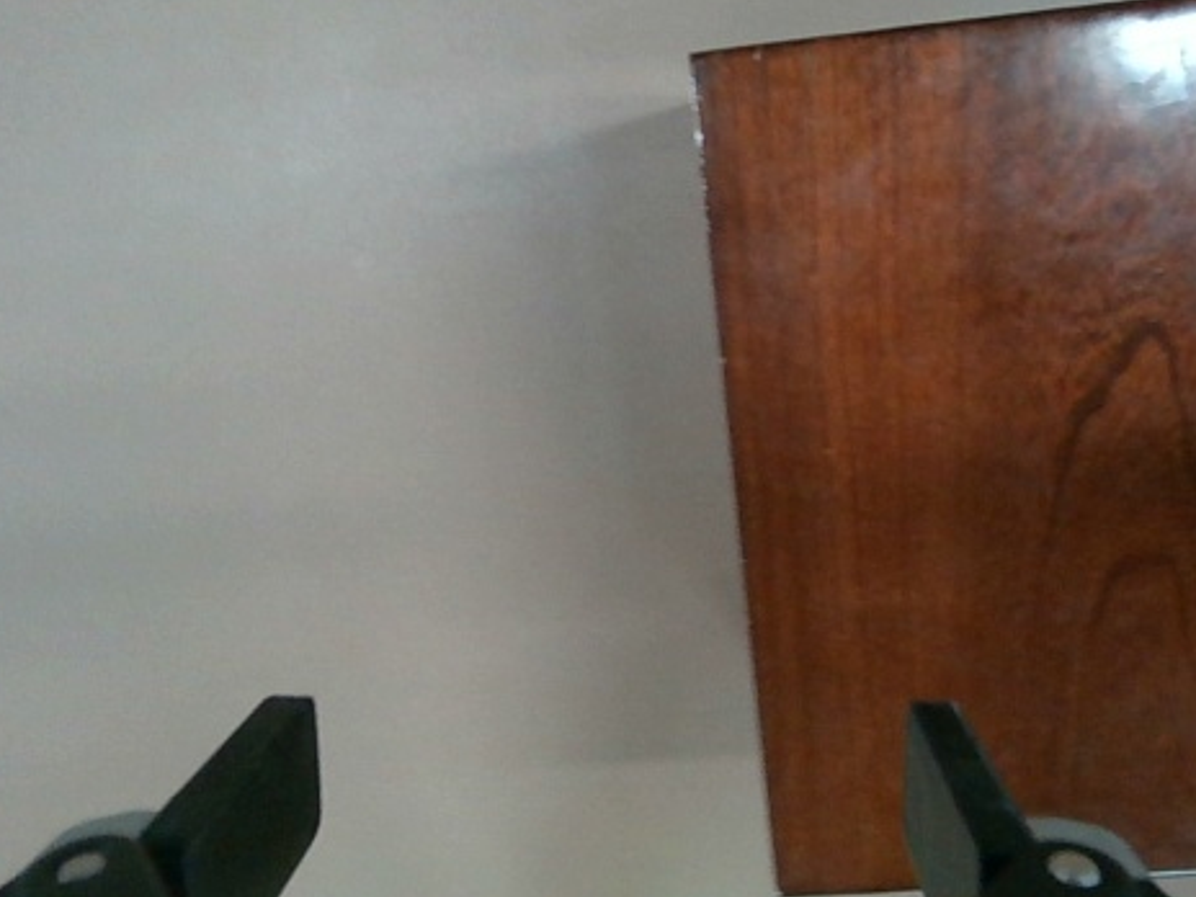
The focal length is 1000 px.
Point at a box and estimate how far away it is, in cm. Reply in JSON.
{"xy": [1078, 416], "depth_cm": 37.2}
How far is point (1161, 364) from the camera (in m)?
0.37
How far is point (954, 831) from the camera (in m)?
0.12
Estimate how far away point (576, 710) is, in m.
0.64
